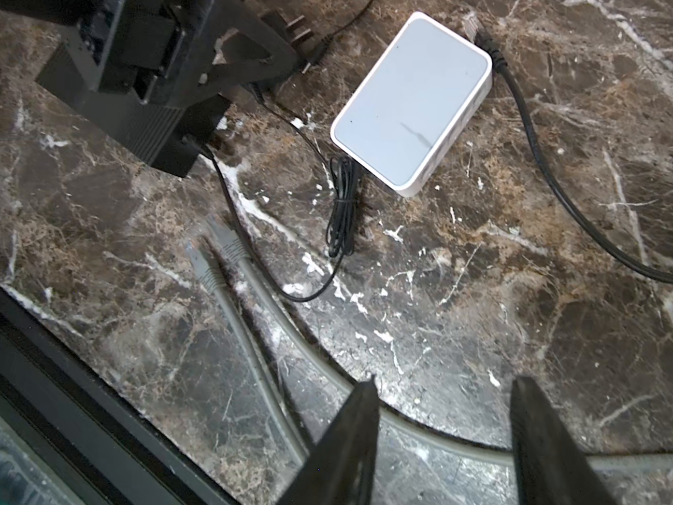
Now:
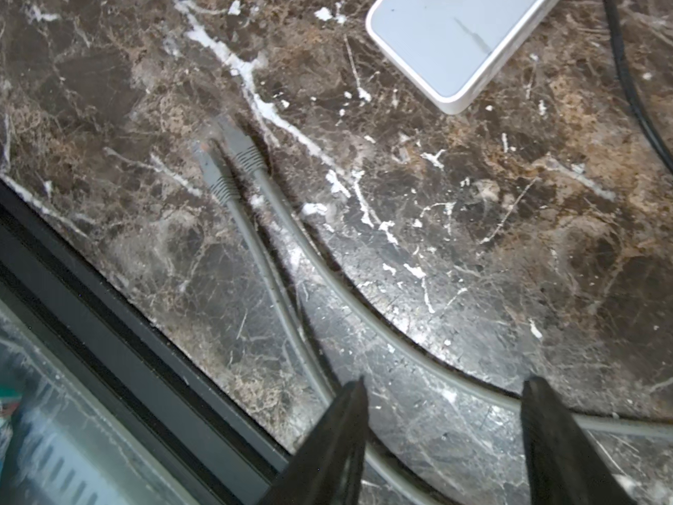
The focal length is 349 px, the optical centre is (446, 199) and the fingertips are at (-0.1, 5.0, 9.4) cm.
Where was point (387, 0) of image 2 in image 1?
[346, 112]
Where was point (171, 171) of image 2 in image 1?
[164, 267]
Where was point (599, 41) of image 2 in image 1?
[519, 127]
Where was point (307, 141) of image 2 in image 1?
[285, 229]
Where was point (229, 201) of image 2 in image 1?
[216, 290]
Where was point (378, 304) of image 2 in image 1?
[352, 371]
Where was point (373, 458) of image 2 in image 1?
out of view
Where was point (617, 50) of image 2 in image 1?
[530, 135]
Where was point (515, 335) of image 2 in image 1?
[476, 386]
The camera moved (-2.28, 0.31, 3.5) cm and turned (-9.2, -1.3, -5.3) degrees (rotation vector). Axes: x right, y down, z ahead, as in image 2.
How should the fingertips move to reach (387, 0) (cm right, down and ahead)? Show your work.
Same point in image 1: (346, 112)
Lens distortion: small, but non-square pixels can throw off triangulation
Depth: about 18.8 cm
Right of the camera: about -3.2 cm
Down from the camera: about -10.0 cm
Offset = (right, down, depth) - fingertips = (-3.2, -10.0, 18.8) - (-0.1, 5.0, 9.4) = (-3.1, -15.0, 9.4) cm
Between the fingers? no
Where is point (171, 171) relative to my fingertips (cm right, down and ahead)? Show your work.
Same point in image 1: (164, 267)
Lens distortion: small, but non-square pixels can throw off triangulation
Depth: about 23.1 cm
Right of the camera: about -18.2 cm
Down from the camera: about -1.7 cm
Offset = (right, down, depth) - fingertips = (-18.2, -1.7, 23.1) - (-0.1, 5.0, 9.4) = (-18.1, -6.7, 13.7) cm
Between the fingers? no
